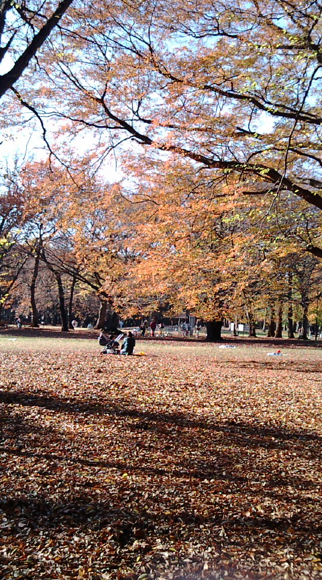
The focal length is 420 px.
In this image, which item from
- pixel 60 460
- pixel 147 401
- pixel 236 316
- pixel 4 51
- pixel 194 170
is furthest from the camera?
pixel 236 316

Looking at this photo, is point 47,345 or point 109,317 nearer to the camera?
point 47,345

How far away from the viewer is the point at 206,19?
27.0 feet

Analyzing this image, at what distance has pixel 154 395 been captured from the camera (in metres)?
7.81

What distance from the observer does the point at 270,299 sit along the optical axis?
2553 centimetres

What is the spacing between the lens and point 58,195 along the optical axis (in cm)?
1116

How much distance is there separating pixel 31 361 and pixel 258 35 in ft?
30.7

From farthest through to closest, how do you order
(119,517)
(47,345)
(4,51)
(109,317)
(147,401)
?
1. (109,317)
2. (47,345)
3. (147,401)
4. (4,51)
5. (119,517)

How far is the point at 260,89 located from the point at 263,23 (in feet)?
3.65

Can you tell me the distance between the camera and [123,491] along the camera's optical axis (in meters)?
3.84

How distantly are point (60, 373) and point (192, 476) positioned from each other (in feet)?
19.7

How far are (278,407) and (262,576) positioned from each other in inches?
199

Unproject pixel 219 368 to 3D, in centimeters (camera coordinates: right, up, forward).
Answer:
(169, -227, 1209)

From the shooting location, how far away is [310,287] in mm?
24625

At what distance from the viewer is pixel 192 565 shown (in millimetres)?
2807

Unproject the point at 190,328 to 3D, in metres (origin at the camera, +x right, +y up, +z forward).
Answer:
(2.41, -3.18, 34.66)

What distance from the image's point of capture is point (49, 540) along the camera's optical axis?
2998 millimetres

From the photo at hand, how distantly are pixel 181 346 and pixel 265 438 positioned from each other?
15.0 meters

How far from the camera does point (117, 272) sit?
2141 centimetres

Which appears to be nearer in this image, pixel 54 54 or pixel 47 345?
pixel 54 54

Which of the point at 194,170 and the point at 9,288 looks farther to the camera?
the point at 9,288

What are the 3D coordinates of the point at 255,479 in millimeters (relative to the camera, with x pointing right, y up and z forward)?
(969, -1935, 4289)

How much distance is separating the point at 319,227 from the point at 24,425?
28.5 feet
